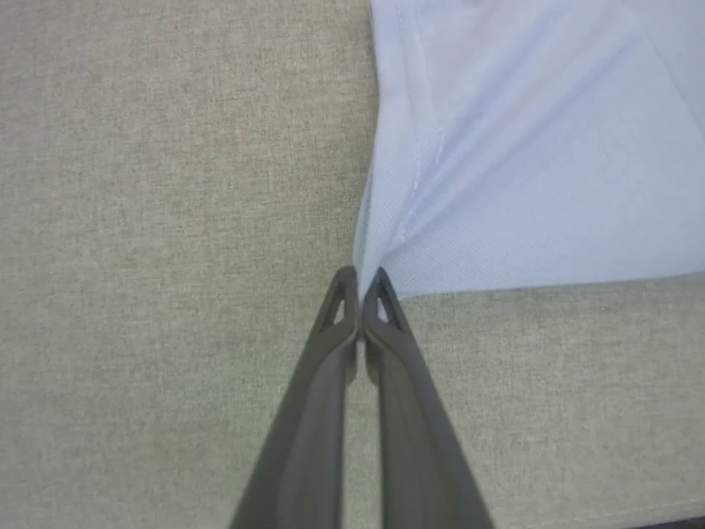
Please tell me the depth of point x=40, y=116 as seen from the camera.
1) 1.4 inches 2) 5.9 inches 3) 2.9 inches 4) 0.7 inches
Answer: 2
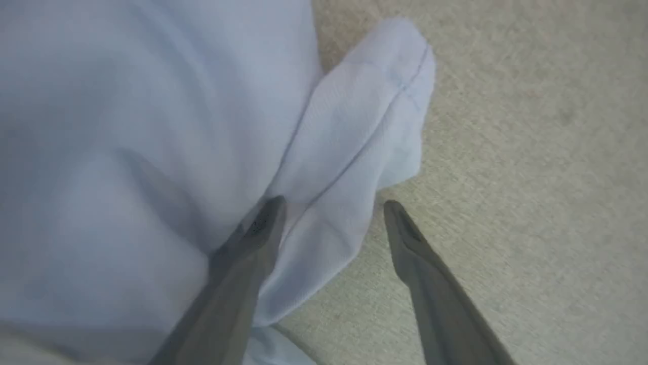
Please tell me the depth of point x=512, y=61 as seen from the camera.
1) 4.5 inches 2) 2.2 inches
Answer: 1
